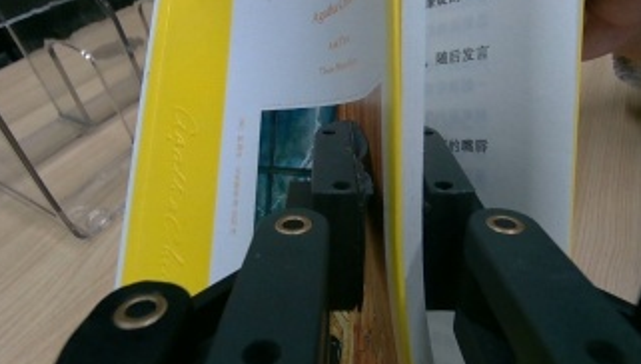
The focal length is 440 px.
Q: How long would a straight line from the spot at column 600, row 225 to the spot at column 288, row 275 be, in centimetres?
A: About 23.9 centimetres
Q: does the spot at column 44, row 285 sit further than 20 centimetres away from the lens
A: Yes
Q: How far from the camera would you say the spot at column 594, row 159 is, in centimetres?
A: About 27.7 centimetres
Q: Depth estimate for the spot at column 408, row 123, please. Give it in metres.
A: About 0.079 metres
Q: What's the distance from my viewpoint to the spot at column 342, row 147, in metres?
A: About 0.102 metres
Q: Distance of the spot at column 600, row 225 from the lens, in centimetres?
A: About 23.8 centimetres
